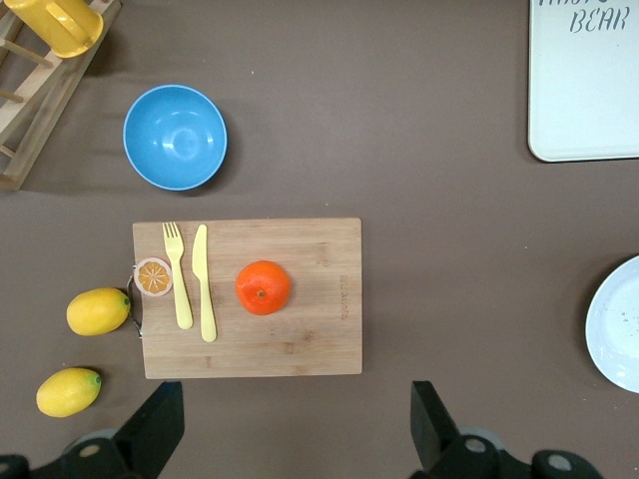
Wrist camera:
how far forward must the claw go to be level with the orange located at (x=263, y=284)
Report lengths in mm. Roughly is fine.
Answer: 350
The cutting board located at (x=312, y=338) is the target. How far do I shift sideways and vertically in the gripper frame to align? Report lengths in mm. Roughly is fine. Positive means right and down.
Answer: -6, 116
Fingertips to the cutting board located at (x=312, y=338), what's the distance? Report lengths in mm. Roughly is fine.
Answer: 422
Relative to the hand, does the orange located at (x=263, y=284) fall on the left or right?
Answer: left
